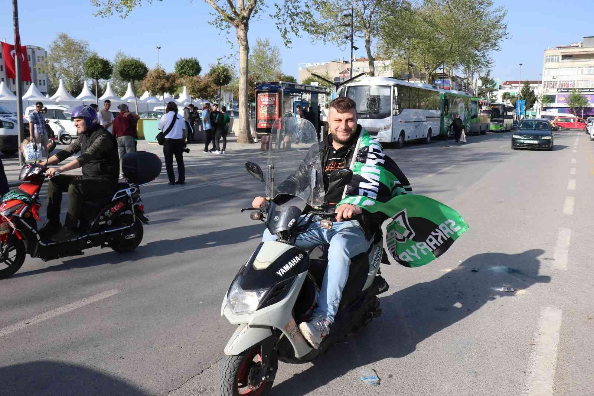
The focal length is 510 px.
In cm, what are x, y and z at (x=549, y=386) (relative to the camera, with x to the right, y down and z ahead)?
(151, 112, 305)

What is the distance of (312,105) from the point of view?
30.3m

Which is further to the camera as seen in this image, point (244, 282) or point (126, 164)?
point (126, 164)

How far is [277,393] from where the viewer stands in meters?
2.96

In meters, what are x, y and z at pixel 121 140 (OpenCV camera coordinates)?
(-4.21, -1.39, 12.33)

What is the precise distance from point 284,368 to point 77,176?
3.60 meters

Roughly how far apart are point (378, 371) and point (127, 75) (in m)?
43.4

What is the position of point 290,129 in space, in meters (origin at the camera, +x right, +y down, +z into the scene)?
(-0.04, -0.45, 3.32)

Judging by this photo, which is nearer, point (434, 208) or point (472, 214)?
point (434, 208)

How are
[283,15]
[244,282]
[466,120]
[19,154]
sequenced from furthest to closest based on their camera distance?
[466,120] > [283,15] > [19,154] > [244,282]

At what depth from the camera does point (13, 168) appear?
14.3m

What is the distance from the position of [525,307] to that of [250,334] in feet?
9.11

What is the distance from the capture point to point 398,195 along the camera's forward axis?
3.50 metres

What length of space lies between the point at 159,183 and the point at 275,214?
30.1 feet

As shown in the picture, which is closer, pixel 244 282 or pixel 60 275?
pixel 244 282

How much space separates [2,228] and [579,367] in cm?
490

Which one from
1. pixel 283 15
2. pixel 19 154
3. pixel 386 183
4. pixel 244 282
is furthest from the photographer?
pixel 283 15

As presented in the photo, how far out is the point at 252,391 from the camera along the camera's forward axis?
2.76 m

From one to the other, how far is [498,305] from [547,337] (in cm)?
67

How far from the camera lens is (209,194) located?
33.3ft

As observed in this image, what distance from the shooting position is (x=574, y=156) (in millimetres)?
21000

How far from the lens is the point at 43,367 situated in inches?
129

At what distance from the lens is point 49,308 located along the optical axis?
429 centimetres
